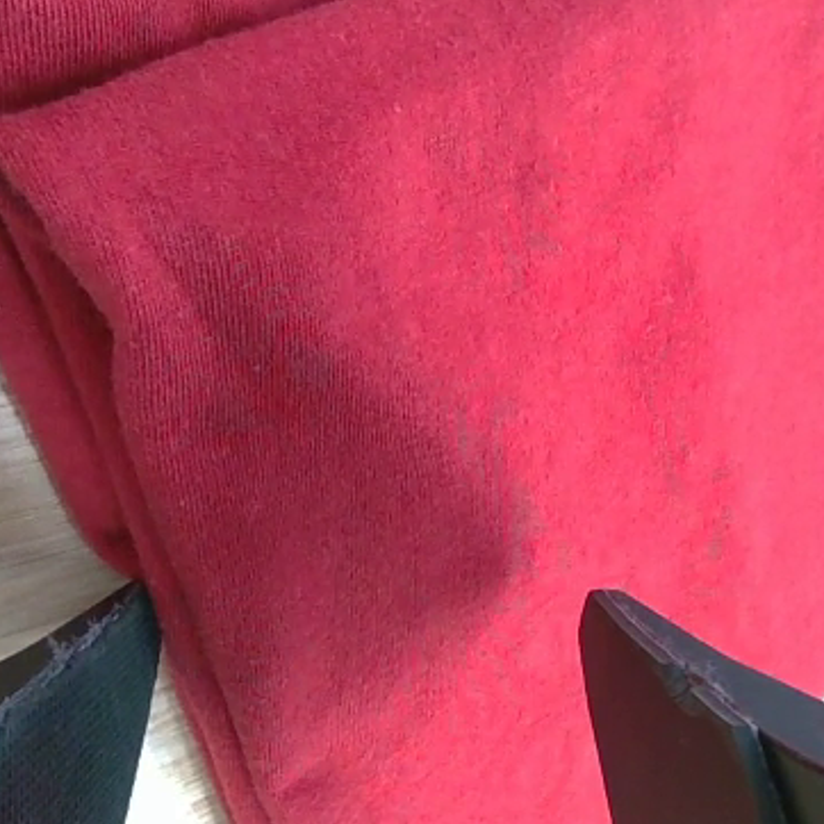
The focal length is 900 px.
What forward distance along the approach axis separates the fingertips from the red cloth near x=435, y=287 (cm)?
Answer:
2.8
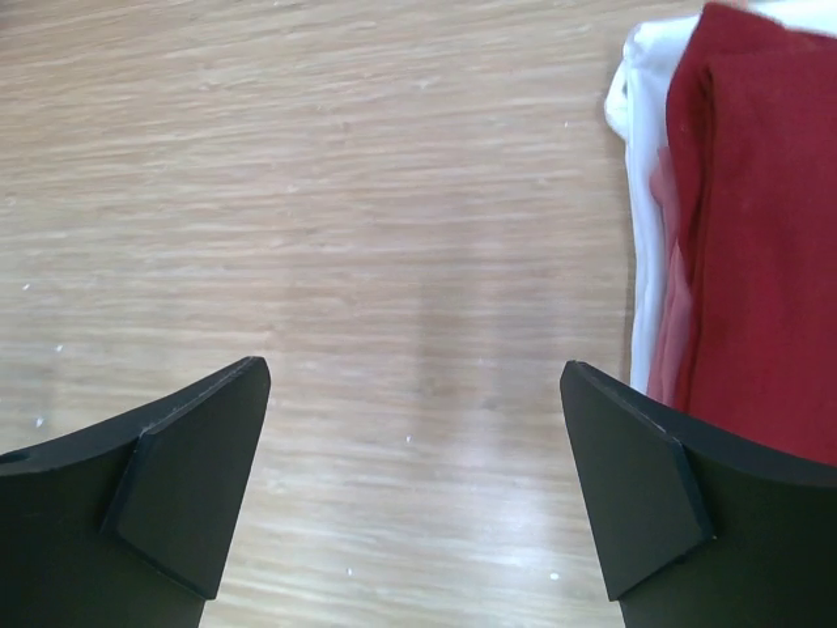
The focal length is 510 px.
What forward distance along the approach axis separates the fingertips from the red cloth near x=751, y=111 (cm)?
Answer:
9.4
